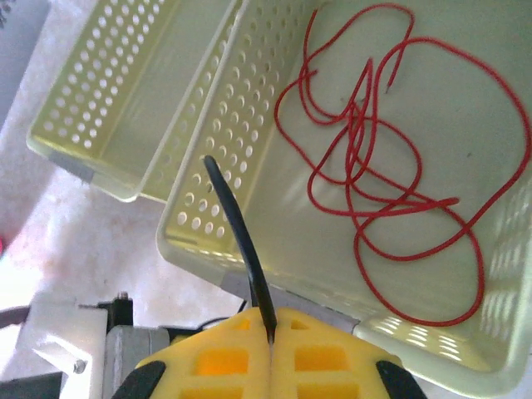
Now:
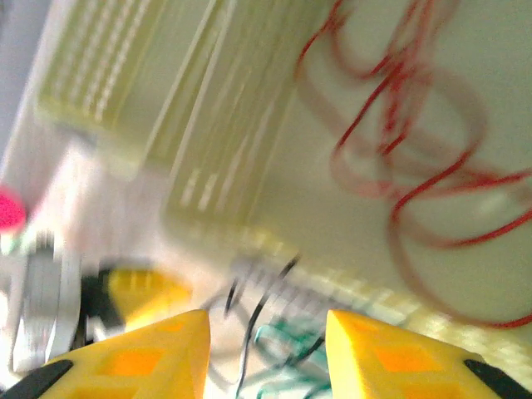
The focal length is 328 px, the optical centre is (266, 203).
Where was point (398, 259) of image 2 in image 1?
[361, 273]
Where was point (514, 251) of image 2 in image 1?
[448, 262]
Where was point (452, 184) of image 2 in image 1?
[401, 210]
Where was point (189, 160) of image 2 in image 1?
[185, 189]
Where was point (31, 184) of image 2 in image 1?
[7, 213]
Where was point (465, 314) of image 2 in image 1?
[415, 315]
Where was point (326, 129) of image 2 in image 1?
[299, 164]
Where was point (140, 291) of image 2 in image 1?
moved
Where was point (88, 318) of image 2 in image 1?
hidden
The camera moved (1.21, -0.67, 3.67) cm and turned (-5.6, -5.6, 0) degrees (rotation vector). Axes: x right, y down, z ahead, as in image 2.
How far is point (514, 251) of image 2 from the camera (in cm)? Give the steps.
In image 1: (448, 262)
Lens distortion: small
Without the rotation = (448, 262) rotated by (5.6, 5.6, 0) degrees = (490, 232)
Shift in x = 490 − 514 = -24 px
Pixels from centre = 490 − 266 = 224 px
Depth = (focal length × move right − pixels from centre × move ahead) ÷ shift = (328 × 1.21 − 224 × 3.67) ÷ (-24) = (396.88 − 822.08) ÷ (-24) = -425.2 ÷ (-24) = 17.7 cm
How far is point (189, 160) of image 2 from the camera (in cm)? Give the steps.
In image 1: (185, 189)
Lens distortion: small
Without the rotation = (185, 189) rotated by (5.6, 5.6, 0) degrees = (218, 157)
Shift in x = 218 − 189 = 29 px
Pixels from centre = 218 − 266 = -48 px
Depth = (focal length × move right − pixels from centre × move ahead) ÷ shift = (328 × 1.21 − (-48) × 3.67) ÷ 29 = (396.88 − (-176.16)) ÷ 29 = 573.04 ÷ 29 = 19.8 cm
